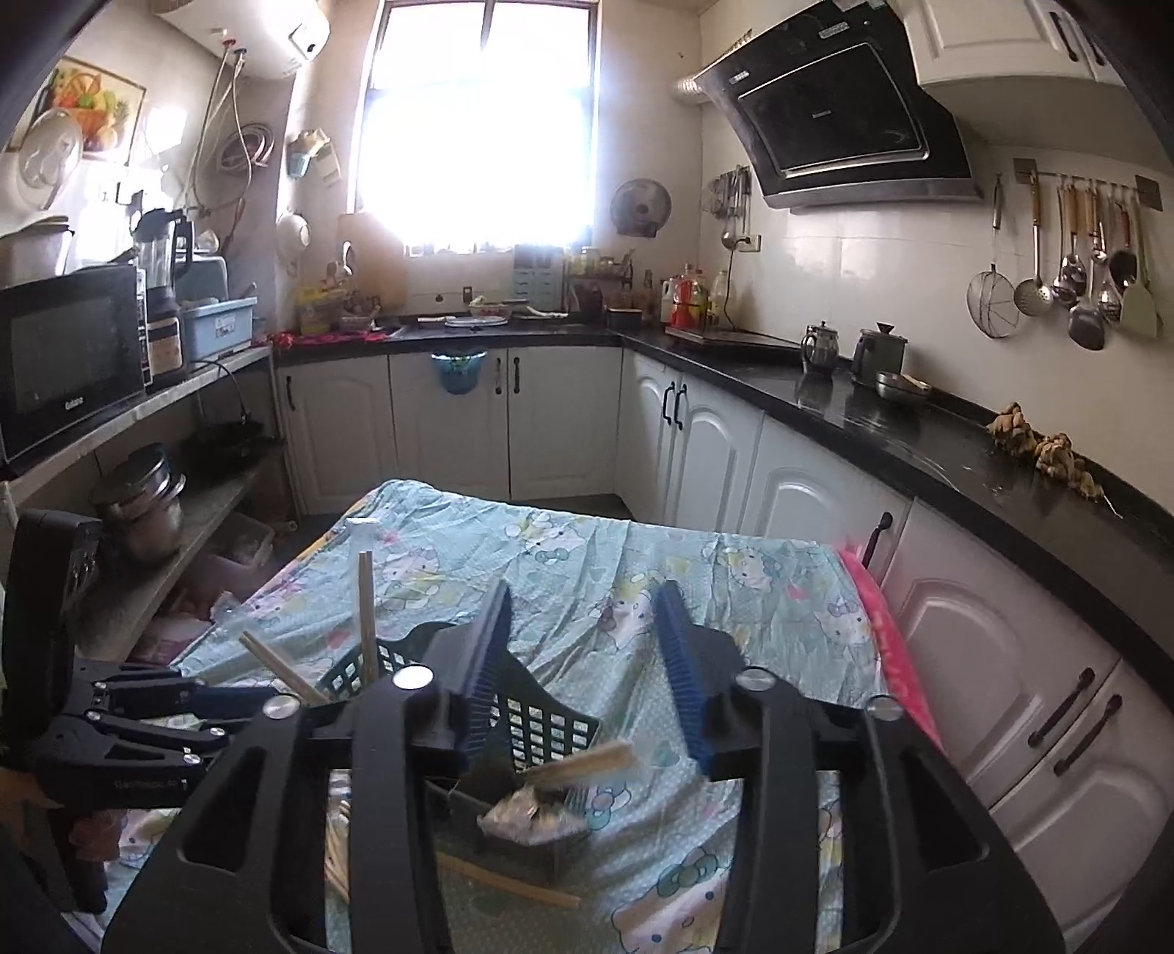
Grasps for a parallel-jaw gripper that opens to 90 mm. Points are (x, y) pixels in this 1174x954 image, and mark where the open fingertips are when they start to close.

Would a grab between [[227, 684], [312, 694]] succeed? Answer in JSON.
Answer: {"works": false, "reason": "slips"}

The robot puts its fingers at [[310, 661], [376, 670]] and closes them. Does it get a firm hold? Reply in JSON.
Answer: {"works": false, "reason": "misses"}

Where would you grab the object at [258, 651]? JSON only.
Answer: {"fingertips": [[271, 689], [285, 653]]}

